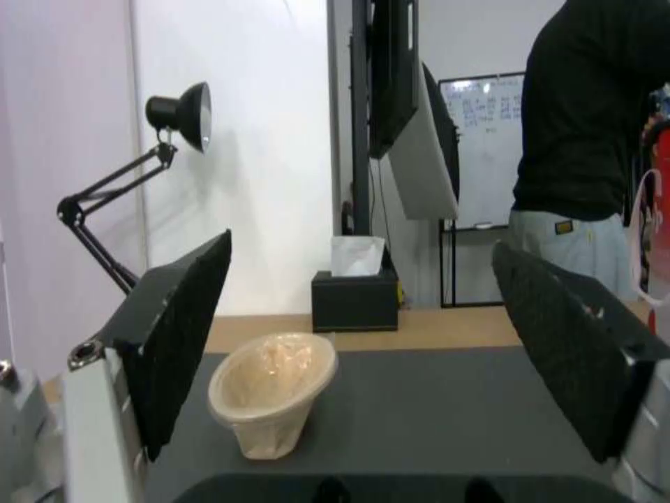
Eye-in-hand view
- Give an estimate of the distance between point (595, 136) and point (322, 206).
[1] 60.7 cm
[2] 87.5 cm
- 2
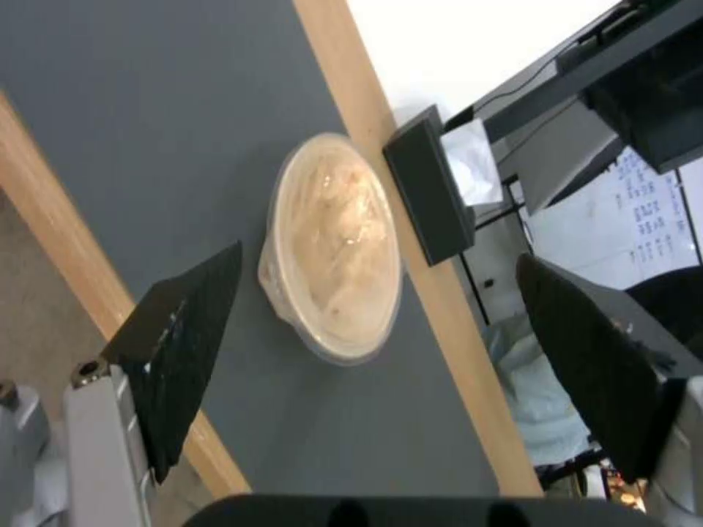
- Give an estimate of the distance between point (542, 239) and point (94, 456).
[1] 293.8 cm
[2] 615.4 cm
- 1
